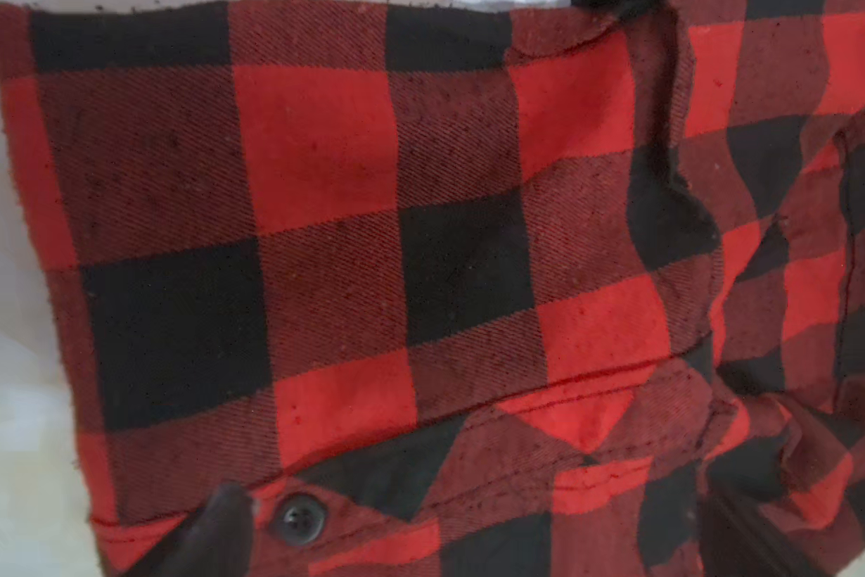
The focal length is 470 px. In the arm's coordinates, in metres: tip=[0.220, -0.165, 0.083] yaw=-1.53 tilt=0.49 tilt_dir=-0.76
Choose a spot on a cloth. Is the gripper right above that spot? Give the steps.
Cloth: at (471, 275)
Going straight down, the gripper lands at: (406, 402)
Gap right in the image ≈ 0.022 m
Gap up in the image ≈ 0.033 m
Image right, in the arm's axes = (cos(yaw), sin(yaw)) = (cos(-1.53), sin(-1.53)) = (0.041, -0.999)
Image up, in the arm's axes = (-sin(yaw), cos(yaw)) = (0.999, 0.041)
Move = gap right * image right + gap up * image up = 0.022 * (0.041, -0.999) + 0.033 * (0.999, 0.041) = (0.034, -0.021) m
Target = tip + move = (0.220, -0.165) + (0.034, -0.021) = (0.254, -0.186) m
Distance to move = sqrt(0.034^2 + (-0.021)^2) = 0.040 m
Lined up (within 0.02 m)? 0.040 >= 0.02, so no
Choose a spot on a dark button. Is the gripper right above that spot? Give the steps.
Dark button: at (298, 521)
Going straight down, the gripper lands at: (406, 402)
Gap right in the image ≈ -0.031 m
Gap up in the image ≈ -0.027 m
Image right, in the arm's axes = (cos(yaw), sin(yaw)) = (cos(-1.53), sin(-1.53)) = (0.041, -0.999)
Image up, in the arm's axes = (-sin(yaw), cos(yaw)) = (0.999, 0.041)
Move = gap right * image right + gap up * image up = -0.031 * (0.041, -0.999) + (-0.027) * (0.999, 0.041) = (-0.028, 0.030) m
Target = tip + move = (0.220, -0.165) + (-0.028, 0.030) = (0.192, -0.135) m
Distance to move = sqrt((-0.028)^2 + 0.030^2) = 0.041 m
Lined up (within 0.02 m)? 0.041 >= 0.02, so no
